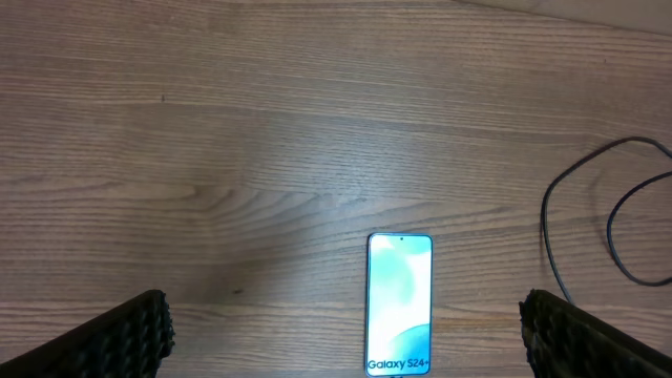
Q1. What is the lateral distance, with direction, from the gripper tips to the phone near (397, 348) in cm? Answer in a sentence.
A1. The lateral shift required before the jaws line up with the phone is 6.7 centimetres to the right.

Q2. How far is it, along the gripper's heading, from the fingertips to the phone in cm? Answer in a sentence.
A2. Moving straight along its axis, the tool tip reaches the level of the phone after 19.1 centimetres.

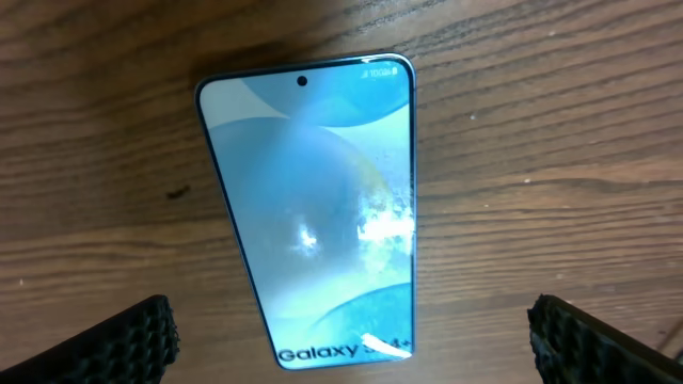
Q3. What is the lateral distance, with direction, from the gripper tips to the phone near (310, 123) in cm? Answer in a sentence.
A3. The lateral shift required before the jaws line up with the phone is 1.1 centimetres to the left.

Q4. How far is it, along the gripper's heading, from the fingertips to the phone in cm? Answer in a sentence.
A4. Moving straight along its axis, the tool tip reaches the level of the phone after 4.9 centimetres.

